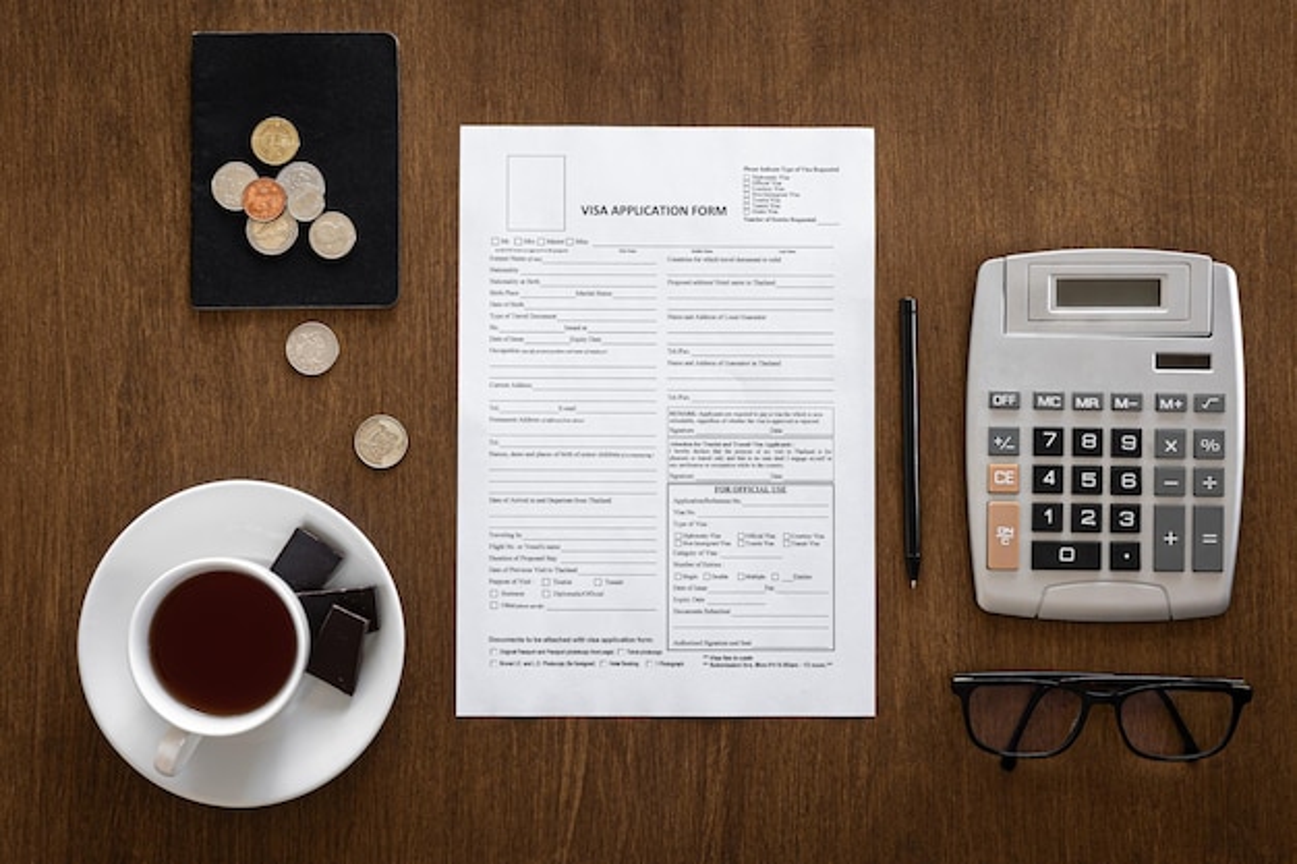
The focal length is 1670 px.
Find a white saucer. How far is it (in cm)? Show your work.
Position in the image: (313, 705)
Edges: (168, 498), (313, 788)
Size in pixels = √((313 − 168)² + (788 − 498)²) = 324 px
Actual size ≈ 15.7 cm
Depth = focal length × actual size / size in pixels = 1670 × 15.7 / 324 = 80.9 cm
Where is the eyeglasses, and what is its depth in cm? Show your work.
Position in the image: (1072, 697)
Edges: (964, 709), (1240, 713)
Size in pixels = √((1240 − 964)² + (713 − 709)²) = 276 px
Actual size ≈ 13.8 cm
Depth = focal length × actual size / size in pixels = 1670 × 13.8 / 276 = 83.5 cm
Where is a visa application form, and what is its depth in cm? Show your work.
Position in the image: (664, 421)
Edges: (659, 127), (668, 715)
Size in pixels = √((668 − 659)² + (715 − 127)²) = 588 px
Actual size ≈ 29.6 cm
Depth = focal length × actual size / size in pixels = 1670 × 29.6 / 588 = 84.1 cm
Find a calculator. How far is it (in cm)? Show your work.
Position in the image: (1103, 436)
Edges: (1103, 618), (1107, 249)
Size in pixels = √((1107 − 1103)² + (618 − 249)²) = 369 px
Actual size ≈ 18.3 cm
Depth = focal length × actual size / size in pixels = 1670 × 18.3 / 369 = 82.8 cm
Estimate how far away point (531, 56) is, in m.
0.841
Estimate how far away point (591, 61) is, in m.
0.841
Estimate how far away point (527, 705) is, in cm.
84.1
